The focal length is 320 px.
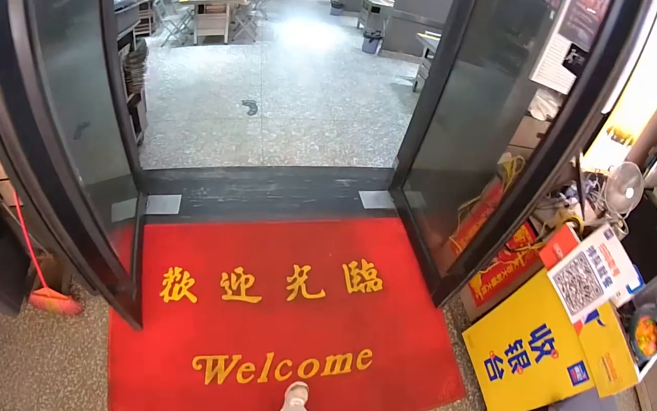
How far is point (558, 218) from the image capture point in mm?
1199

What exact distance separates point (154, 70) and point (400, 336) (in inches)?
151.19

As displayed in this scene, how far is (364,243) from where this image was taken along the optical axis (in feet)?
6.300

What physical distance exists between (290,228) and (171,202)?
0.778m

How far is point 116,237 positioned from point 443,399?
2042mm

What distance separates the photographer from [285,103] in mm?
2900

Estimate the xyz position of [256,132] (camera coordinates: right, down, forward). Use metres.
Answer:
(-0.579, -0.586, 2.446)

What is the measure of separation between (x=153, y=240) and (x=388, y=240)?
1429mm

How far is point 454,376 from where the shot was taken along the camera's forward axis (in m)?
1.415

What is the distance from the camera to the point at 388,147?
8.667 ft

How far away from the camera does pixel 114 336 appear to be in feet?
3.906

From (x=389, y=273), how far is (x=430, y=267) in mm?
247

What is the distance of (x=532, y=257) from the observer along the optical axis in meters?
1.244

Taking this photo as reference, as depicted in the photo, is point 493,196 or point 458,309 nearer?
point 493,196

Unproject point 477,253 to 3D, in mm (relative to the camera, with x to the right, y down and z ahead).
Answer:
(667, 209, 1282)

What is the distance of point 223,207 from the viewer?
1.863 metres

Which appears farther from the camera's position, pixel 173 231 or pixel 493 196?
pixel 173 231

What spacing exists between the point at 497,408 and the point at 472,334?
439 mm

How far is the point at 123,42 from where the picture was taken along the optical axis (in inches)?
63.80

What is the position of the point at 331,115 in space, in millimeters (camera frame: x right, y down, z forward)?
(24, -849, 2882)
